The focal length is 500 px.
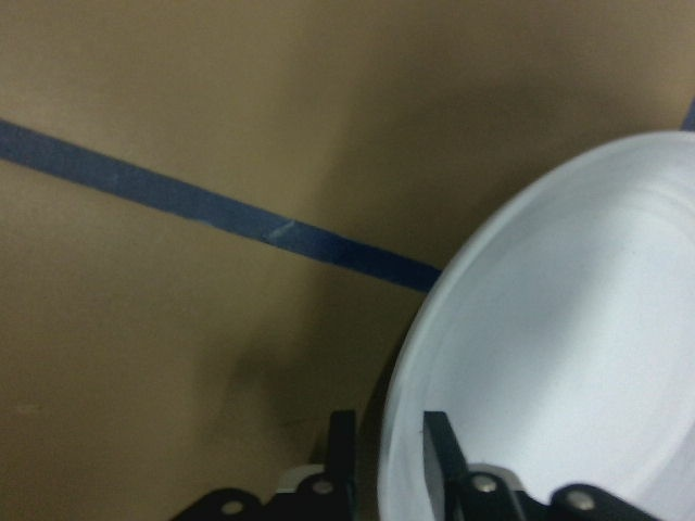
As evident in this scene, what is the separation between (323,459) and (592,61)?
170 mm

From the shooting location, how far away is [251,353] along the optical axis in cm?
16.4

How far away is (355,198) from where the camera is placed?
16.2cm

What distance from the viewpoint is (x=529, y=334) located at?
19.1cm

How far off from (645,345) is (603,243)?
55 mm

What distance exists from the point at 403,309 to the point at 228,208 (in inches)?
2.71

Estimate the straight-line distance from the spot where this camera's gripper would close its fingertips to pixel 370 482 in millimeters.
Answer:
40

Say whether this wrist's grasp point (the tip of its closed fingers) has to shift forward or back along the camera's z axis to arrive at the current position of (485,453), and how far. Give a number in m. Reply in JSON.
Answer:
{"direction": "forward", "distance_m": 0.036}

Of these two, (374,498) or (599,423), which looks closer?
(374,498)

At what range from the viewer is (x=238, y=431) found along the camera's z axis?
169 mm

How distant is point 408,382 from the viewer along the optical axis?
0.165 m

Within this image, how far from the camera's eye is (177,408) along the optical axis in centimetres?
16.1

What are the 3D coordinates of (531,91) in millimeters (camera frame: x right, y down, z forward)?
(62, -58, 172)

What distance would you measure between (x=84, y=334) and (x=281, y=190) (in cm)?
7.2

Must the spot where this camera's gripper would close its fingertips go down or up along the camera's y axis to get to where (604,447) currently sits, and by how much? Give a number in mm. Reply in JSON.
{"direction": "down", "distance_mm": 23}

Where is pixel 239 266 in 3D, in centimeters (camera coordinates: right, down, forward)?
(-3.4, 0.1, 15.6)

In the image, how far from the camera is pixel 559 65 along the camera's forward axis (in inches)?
6.80

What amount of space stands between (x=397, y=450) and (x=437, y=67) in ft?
0.411

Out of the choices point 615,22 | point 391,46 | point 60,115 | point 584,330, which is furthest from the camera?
point 584,330

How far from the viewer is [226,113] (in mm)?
145

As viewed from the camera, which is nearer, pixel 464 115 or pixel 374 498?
pixel 464 115

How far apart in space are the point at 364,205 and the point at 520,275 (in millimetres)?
65

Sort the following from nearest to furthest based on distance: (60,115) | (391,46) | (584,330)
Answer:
(60,115)
(391,46)
(584,330)

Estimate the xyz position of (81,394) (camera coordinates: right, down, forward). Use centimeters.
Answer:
(-8.1, 4.0, 15.1)

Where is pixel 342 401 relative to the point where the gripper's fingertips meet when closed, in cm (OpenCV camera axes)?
(-1.5, -0.8, 1.8)

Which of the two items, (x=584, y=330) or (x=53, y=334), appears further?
(x=584, y=330)

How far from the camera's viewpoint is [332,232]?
0.532 feet
